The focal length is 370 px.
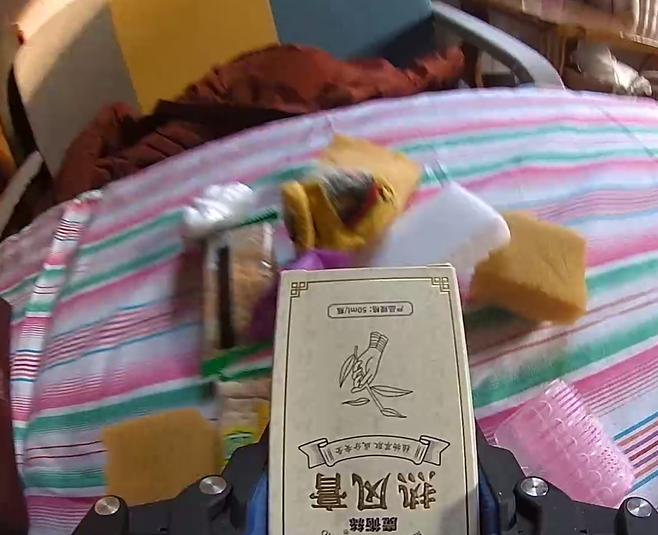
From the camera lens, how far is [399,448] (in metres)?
0.081

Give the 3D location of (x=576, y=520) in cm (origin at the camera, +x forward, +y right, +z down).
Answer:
(5.2, 5.3, 5.3)

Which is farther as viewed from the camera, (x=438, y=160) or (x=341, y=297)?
(x=438, y=160)

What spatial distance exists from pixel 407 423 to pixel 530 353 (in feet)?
0.441

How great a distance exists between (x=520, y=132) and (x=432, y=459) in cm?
34.2

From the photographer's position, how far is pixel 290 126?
1.266 ft

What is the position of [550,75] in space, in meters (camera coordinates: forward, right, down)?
(0.456, 0.337, -0.324)

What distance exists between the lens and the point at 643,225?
8.68 inches

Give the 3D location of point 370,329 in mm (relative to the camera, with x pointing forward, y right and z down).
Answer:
(101, 11, 17)

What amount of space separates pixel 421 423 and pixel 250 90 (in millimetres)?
502

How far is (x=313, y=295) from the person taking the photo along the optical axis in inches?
4.37

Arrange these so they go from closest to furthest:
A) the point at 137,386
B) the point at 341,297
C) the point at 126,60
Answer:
1. the point at 341,297
2. the point at 137,386
3. the point at 126,60

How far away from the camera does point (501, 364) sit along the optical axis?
182mm

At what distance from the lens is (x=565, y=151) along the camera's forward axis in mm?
290

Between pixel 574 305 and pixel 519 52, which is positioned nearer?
pixel 574 305

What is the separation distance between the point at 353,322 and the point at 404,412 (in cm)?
2.9

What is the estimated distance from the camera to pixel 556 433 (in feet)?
0.405

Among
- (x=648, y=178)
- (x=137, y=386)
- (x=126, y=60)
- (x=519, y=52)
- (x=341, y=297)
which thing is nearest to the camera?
(x=341, y=297)

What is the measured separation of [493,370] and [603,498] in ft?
0.308

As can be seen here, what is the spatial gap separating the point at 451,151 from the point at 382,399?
277 mm

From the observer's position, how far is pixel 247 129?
44.9 cm

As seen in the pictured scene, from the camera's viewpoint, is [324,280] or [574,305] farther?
[574,305]

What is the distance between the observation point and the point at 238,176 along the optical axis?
34.2 cm
